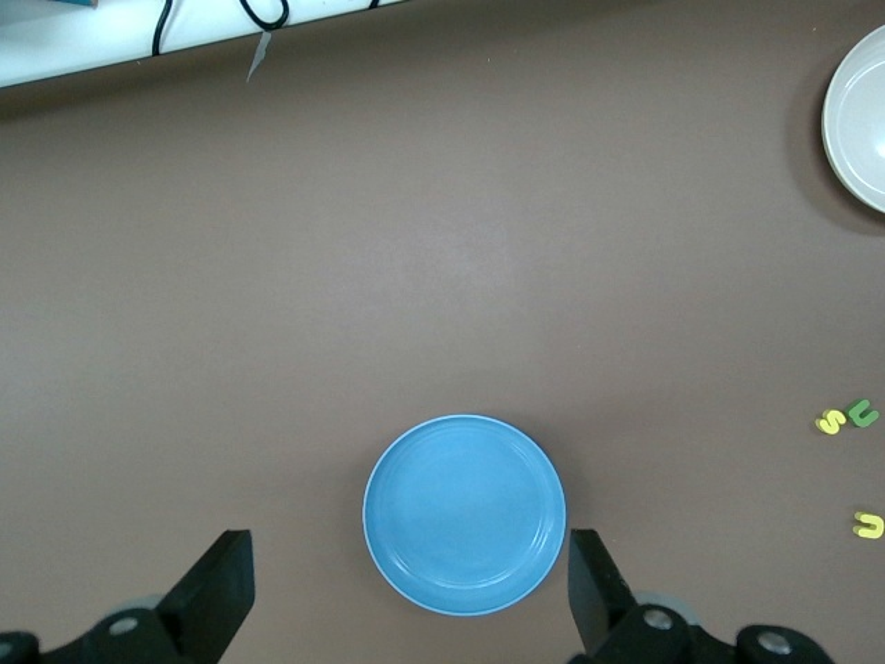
Input: How far ahead along the tool axis is the blue plate near (465, 515) from the TCP?
Output: Approximately 363 millimetres
Input: Left or right of the gripper: the blue plate near (465, 515)?
Output: Right
